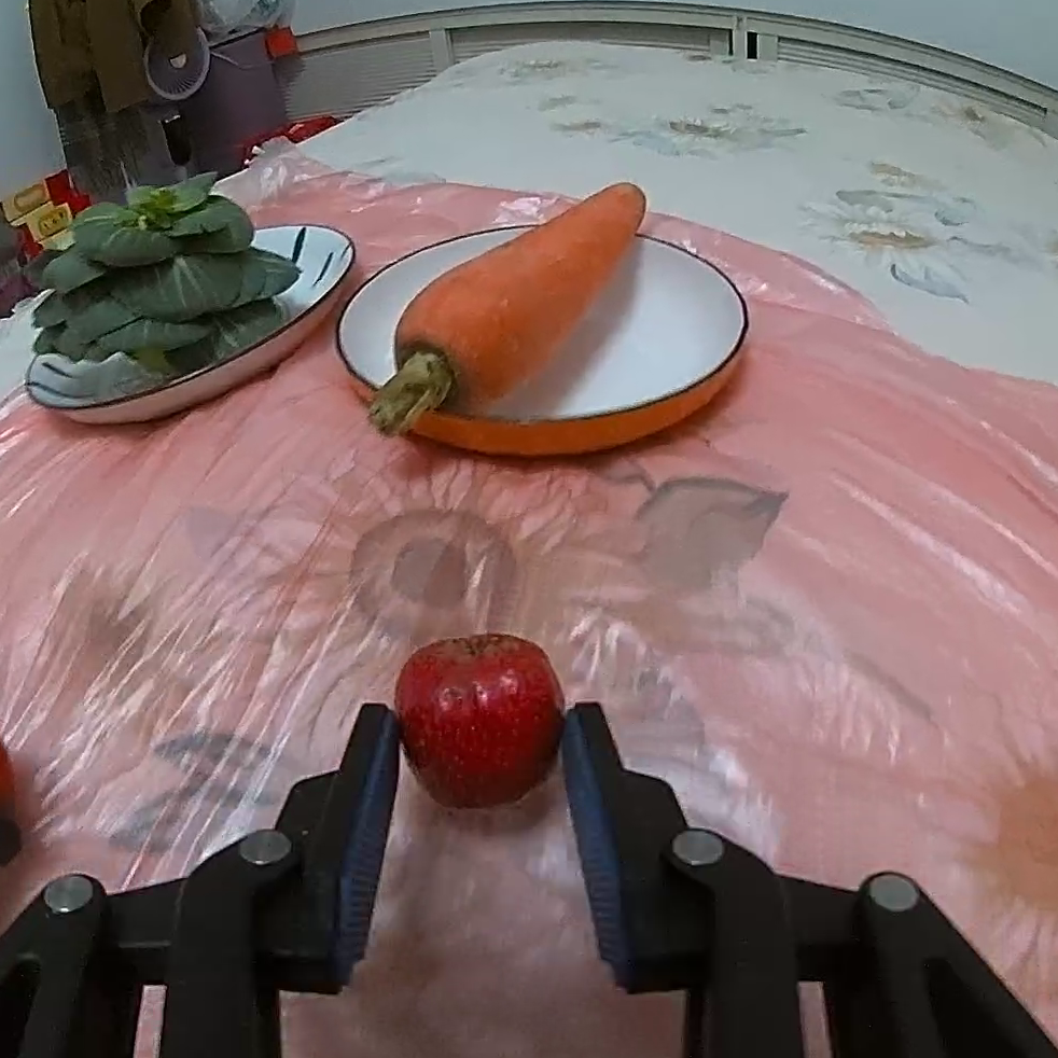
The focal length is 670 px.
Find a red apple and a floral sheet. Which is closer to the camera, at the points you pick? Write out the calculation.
Red apple: pixel (476, 704), depth ≈ 11.9 cm
Floral sheet: pixel (985, 636), depth ≈ 15.0 cm
Comparison: 11.9 < 15.0
Closer to the camera: red apple
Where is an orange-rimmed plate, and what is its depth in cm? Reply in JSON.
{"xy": [656, 349], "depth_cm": 24.8}
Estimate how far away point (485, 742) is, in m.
0.12
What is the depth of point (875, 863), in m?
0.12
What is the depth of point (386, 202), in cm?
38.0
